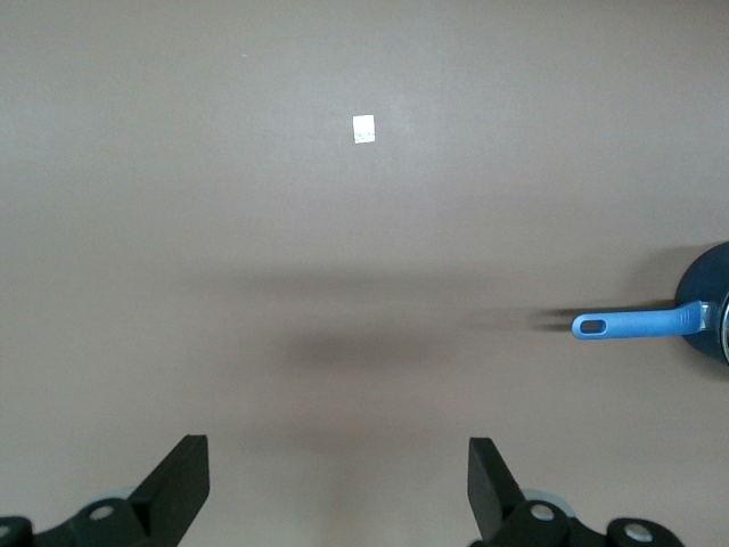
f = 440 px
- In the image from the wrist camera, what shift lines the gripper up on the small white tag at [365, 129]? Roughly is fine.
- Right: 6 millimetres; up: 206 millimetres
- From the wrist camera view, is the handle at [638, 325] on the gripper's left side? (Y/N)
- N
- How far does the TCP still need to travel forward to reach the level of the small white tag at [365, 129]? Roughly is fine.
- Approx. 377 millimetres
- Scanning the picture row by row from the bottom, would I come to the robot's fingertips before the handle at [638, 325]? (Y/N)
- Y
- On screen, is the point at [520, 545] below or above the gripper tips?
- Below
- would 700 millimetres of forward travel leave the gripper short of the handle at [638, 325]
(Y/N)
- N
